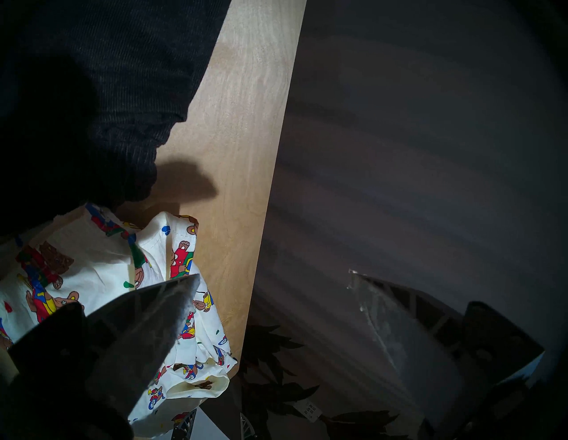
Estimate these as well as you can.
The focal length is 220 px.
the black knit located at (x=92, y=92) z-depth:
89mm
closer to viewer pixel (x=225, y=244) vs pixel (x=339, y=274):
pixel (x=225, y=244)
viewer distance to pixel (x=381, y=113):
622mm
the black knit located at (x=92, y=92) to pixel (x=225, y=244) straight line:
214mm
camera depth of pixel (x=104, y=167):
111mm
